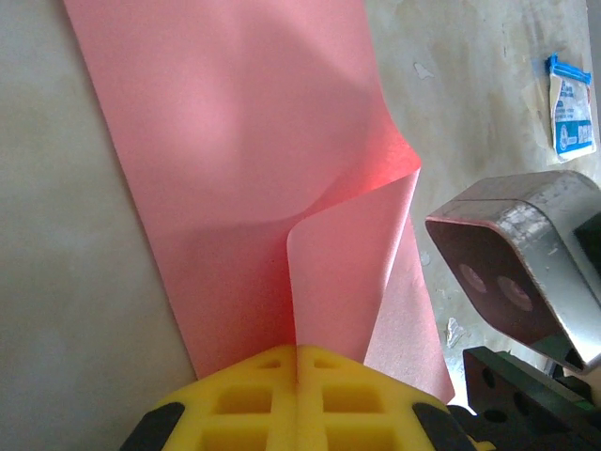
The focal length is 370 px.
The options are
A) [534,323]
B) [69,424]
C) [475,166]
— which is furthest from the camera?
[475,166]

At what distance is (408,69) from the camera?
0.147 metres

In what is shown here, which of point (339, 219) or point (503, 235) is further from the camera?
point (339, 219)

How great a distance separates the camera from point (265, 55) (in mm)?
97

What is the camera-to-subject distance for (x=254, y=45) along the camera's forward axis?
0.095 metres

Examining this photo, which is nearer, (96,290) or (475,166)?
(96,290)

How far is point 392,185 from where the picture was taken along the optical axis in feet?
0.445

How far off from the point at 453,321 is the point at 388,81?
0.109 m

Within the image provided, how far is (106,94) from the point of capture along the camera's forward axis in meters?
0.070

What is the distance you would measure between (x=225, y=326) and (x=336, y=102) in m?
0.075

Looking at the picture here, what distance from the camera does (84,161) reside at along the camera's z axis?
0.067 m

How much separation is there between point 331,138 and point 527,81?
22.2 centimetres

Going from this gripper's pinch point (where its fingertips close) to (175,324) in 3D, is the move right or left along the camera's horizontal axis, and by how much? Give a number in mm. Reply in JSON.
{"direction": "left", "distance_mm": 26}

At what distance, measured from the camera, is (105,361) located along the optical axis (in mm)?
69

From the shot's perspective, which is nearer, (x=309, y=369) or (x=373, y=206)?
(x=309, y=369)

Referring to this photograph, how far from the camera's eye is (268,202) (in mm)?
96

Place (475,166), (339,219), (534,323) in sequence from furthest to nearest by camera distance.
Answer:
(475,166) > (339,219) > (534,323)

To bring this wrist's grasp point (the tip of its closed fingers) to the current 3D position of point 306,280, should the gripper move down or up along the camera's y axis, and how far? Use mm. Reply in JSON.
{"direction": "up", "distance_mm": 20}

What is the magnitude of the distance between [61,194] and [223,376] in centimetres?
4.5

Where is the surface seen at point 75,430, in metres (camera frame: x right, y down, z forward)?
(-0.039, 0.036, 0.065)

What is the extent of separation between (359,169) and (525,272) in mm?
61

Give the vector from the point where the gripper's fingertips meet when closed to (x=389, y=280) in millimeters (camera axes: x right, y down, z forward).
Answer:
(33, -16, 38)

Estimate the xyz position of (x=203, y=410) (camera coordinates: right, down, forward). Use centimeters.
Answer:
(-1.5, 3.1, 6.2)

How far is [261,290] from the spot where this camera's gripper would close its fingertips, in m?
0.021

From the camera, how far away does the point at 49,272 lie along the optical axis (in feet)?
0.208

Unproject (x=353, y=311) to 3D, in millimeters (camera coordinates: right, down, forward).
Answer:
(19, 26, 117)
